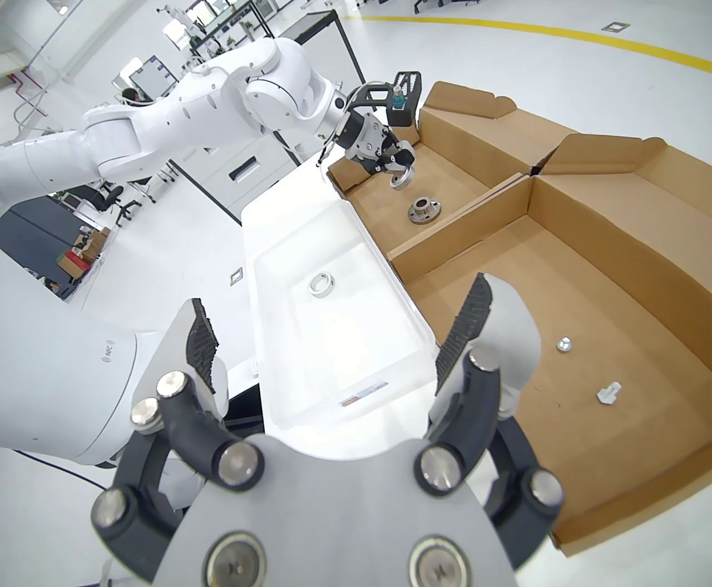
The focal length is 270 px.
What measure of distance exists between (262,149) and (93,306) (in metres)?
3.454

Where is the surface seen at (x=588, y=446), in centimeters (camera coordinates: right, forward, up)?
(22.5, 22.2, -14.9)

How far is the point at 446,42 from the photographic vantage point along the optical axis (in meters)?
2.292

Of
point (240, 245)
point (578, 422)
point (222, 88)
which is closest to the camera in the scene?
point (578, 422)

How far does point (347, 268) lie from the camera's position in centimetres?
48.6

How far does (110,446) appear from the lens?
375 millimetres

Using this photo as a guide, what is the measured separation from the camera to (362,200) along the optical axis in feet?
1.864

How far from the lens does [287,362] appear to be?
43.4cm

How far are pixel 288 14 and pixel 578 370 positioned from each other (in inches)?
236.85

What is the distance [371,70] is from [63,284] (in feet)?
14.944

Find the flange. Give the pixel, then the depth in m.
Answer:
[424,210], 0.447 m

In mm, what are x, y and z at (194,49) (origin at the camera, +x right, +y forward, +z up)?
(-1604, 2775, 2552)

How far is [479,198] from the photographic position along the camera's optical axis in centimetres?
34.7

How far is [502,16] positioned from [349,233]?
10.053 feet

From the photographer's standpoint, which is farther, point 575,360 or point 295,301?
point 295,301

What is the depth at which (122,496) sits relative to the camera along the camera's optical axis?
0.189 feet

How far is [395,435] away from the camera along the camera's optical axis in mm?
311

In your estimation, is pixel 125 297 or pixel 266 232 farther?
pixel 125 297
